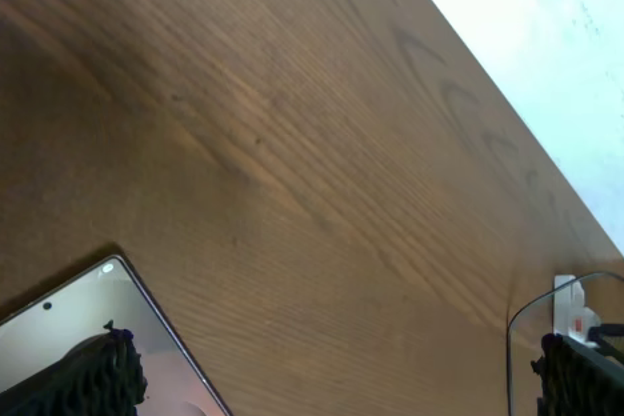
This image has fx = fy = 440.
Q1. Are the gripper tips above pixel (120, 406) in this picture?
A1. Yes.

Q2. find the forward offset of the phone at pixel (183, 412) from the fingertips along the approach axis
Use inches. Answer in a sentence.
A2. The approach depth from the fingertips to the phone at pixel (183, 412) is about 3.8 inches.

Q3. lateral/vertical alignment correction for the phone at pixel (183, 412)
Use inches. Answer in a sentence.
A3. The horizontal and vertical correction to target the phone at pixel (183, 412) is 3.8 inches to the left and 5.6 inches down.

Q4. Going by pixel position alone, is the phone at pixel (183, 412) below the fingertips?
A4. Yes.

